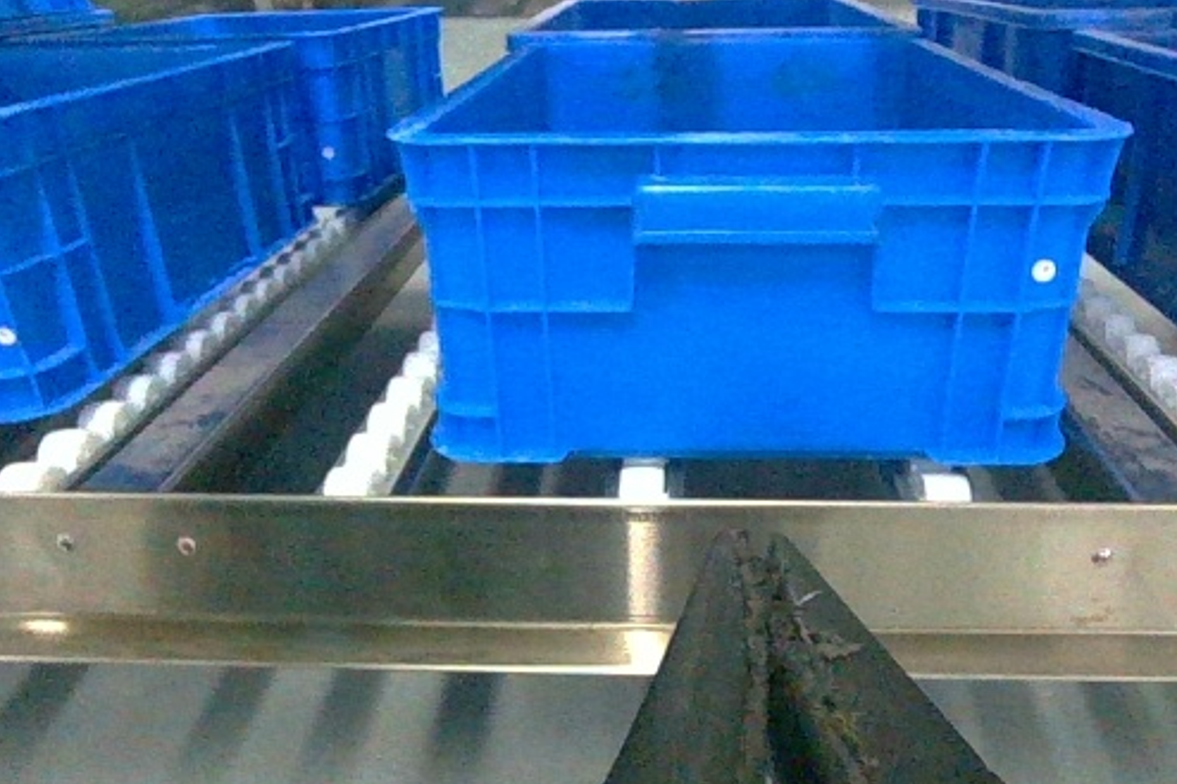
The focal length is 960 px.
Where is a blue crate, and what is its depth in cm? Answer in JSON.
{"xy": [801, 241], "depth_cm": 40.9}
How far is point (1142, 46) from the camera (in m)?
0.683
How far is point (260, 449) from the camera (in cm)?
54.4
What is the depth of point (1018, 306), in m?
0.433
